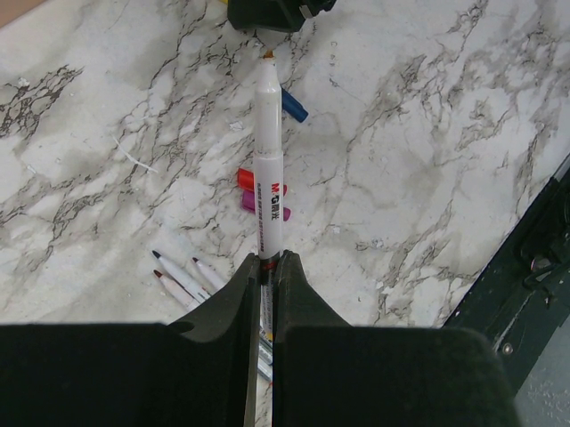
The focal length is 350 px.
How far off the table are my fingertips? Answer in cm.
I'd estimate 13.5cm.
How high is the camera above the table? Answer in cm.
It's 27.9cm up.
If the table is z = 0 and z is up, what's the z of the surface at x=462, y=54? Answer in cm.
Its height is 0.0cm.
